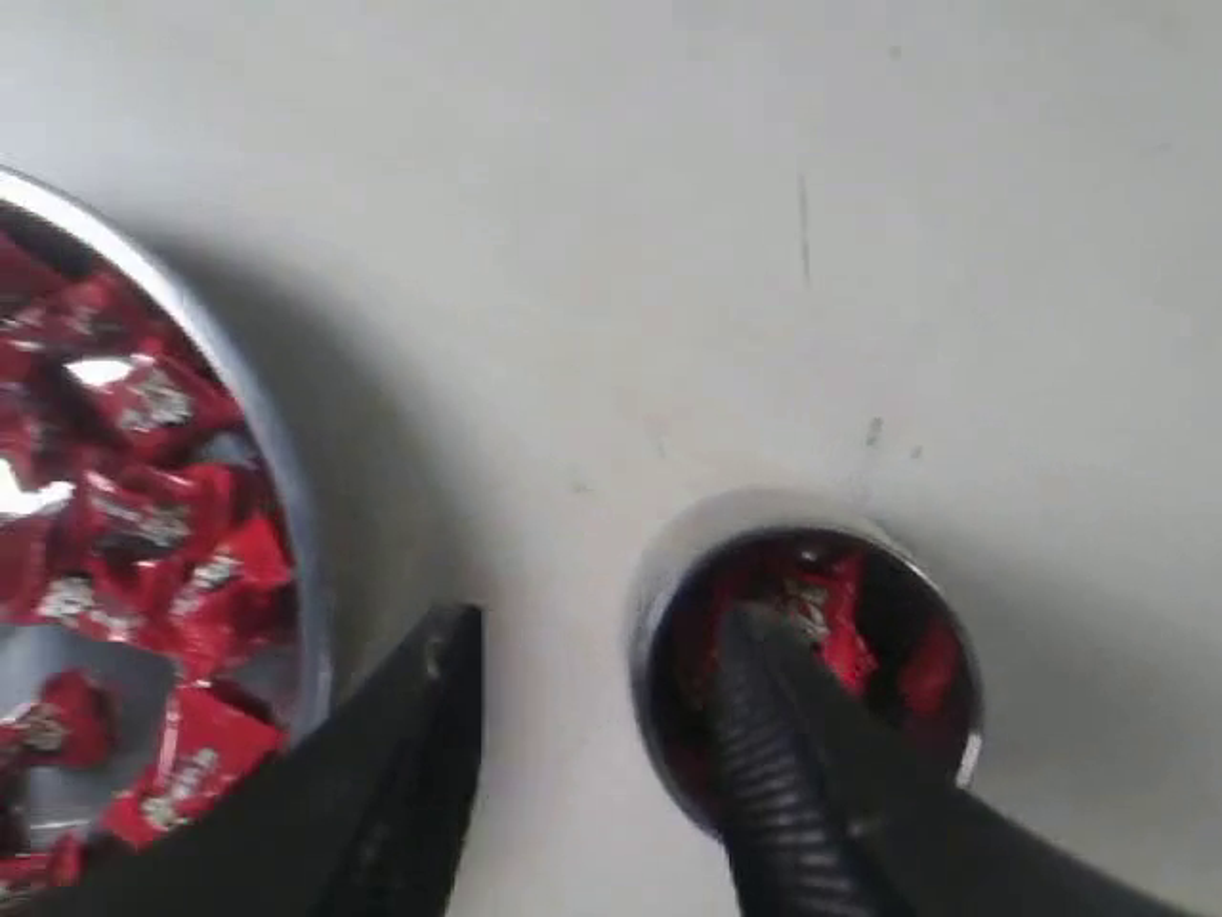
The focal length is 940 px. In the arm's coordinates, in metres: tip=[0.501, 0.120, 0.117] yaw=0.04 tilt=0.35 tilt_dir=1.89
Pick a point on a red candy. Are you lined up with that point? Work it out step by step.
Red candy: pixel (222, 612)
Spot straight below the gripper: (647, 528)
Error right in the image ≈ -0.108 m
Error up in the image ≈ -0.022 m
Image right, in the arm's axes = (cos(yaw), sin(yaw)) = (cos(0.04), sin(0.04)) = (0.999, 0.040)
Image up, in the arm's axes = (-sin(yaw), cos(yaw)) = (-0.040, 0.999)
Move = error right × image right + error up × image up = -0.108 × (0.999, 0.040) + (-0.022) × (-0.040, 0.999) = (-0.107, -0.026) m
Goal = tip + move = (0.501, 0.120) + (-0.107, -0.026) = (0.394, 0.094) m
Distance to move = √((-0.107)² + (-0.026)²) = 0.110 m
Lined up (within 0.02 m)? 0.110 ≥ 0.02, so no
